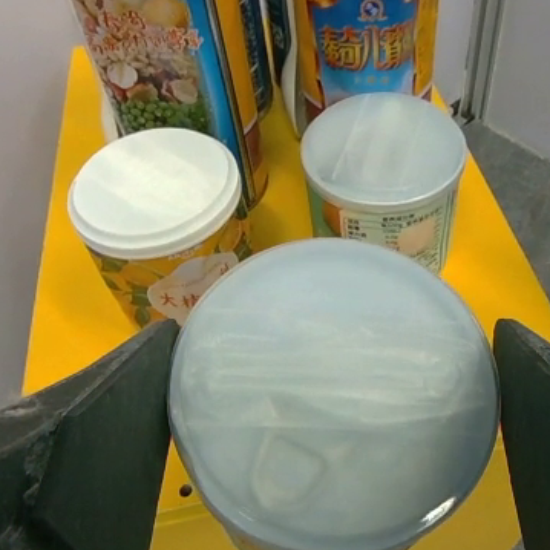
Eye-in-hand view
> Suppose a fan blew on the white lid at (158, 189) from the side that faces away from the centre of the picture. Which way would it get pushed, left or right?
right
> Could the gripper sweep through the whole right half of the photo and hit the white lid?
no
